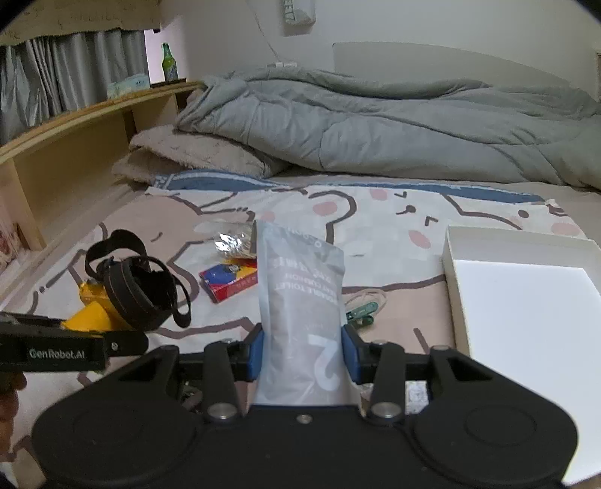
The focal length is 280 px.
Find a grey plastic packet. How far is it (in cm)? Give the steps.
Pixel: (301, 269)
Endpoints: (260, 312), (344, 314)
Size in pixels = sqrt((344 - 260)^2 + (314 - 312)^2) = 84 px
Physical size: about 4.1 cm
Depth = focal length * physical size / size in pixels = 280 * 4.1 / 84 = 13.7 cm
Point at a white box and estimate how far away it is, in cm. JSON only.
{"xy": [524, 294], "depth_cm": 26.6}
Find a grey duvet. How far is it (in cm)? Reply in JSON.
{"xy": [322, 121], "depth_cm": 67.2}
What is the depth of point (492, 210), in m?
0.433
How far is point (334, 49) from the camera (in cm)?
92.0
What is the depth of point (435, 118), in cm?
61.8
